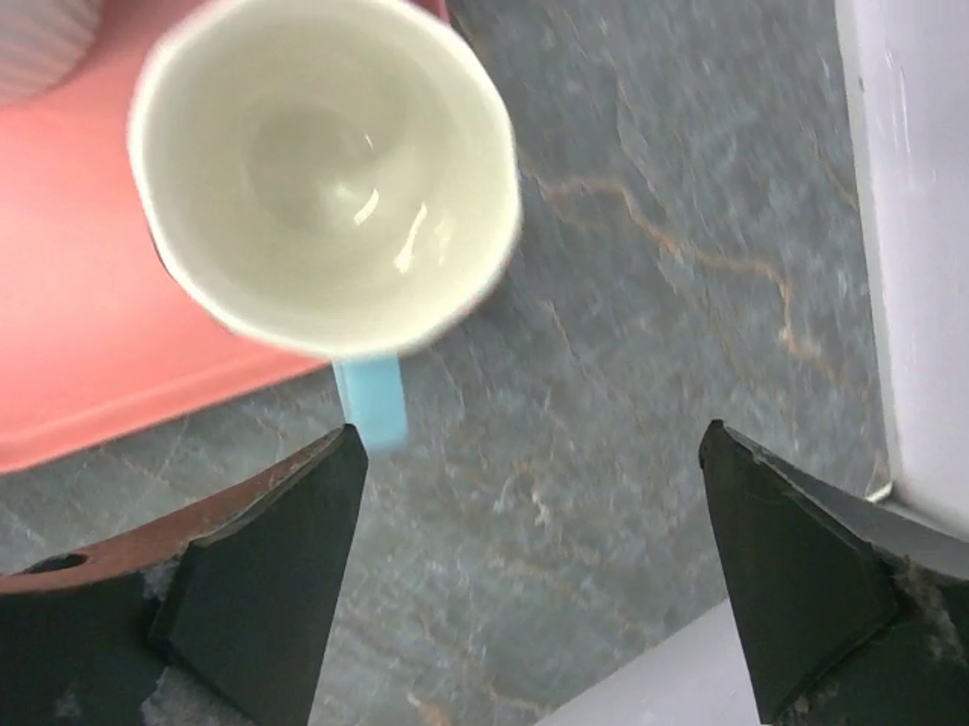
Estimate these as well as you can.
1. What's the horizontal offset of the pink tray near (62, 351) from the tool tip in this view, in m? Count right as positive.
-0.166
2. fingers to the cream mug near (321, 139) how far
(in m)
0.156
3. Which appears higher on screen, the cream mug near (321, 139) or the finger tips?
the cream mug near (321, 139)
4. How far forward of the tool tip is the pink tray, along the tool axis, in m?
0.067
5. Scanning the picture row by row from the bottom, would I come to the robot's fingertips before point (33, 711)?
no
